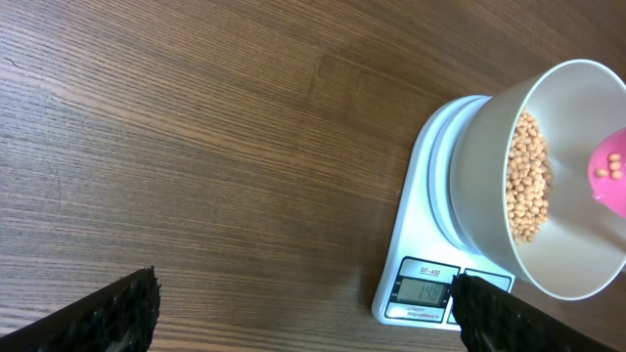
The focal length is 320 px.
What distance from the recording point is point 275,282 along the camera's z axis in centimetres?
24.1

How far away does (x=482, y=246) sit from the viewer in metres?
0.223

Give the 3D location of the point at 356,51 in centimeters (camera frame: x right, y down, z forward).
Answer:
(3.5, -10.4, 26.3)

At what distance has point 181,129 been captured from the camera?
0.214m

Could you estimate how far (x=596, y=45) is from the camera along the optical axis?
385 mm

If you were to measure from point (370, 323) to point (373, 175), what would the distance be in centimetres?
12.7

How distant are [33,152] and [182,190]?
0.085 metres

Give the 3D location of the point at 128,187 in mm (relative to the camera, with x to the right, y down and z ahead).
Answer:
(-119, 7, 203)

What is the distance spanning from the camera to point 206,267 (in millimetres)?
222

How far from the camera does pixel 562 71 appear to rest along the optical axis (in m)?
0.218

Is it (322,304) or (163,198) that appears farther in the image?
(322,304)

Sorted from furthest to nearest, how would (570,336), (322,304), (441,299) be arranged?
(441,299) > (322,304) > (570,336)

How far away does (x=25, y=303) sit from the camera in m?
0.185

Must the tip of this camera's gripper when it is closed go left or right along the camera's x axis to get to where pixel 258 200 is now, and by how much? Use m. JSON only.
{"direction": "left", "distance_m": 0.040}

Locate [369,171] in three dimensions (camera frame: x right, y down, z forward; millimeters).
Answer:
(47, -5, 269)

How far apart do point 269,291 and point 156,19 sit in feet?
0.675

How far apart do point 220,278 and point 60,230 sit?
102 mm

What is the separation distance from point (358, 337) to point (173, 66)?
0.256 meters

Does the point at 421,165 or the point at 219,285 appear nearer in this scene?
the point at 219,285

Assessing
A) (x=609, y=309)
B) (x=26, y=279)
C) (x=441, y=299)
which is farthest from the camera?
(x=609, y=309)

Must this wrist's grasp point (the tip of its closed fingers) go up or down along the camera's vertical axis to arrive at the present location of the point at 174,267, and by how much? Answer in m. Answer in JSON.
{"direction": "down", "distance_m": 0.028}

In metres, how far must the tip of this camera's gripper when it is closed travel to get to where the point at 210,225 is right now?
0.146

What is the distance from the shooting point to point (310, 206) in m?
0.250

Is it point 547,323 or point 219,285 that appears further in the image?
point 219,285

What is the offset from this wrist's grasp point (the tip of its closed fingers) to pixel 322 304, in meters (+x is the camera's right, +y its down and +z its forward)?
(0.008, 0.069, 0.160)

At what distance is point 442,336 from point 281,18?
318 mm

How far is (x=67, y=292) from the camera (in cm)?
19.3
